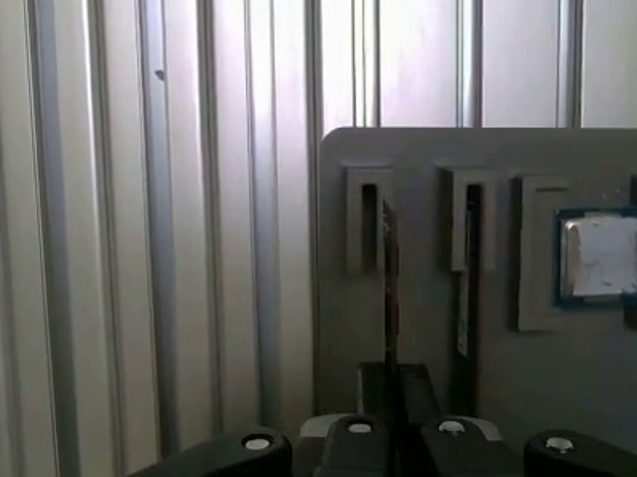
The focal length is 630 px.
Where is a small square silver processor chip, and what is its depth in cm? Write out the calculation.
Position in the image: (602, 251)
Opposite edges: (602, 212), (602, 299)
Size in pixels = 299 - 212 = 87 px
Physical size ≈ 3.2 cm
Depth = focal length * physical size / size in pixels = 630 * 3.2 / 87 = 23.2 cm
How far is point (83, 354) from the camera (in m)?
0.240
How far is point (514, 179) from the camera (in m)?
0.229
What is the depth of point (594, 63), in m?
0.238
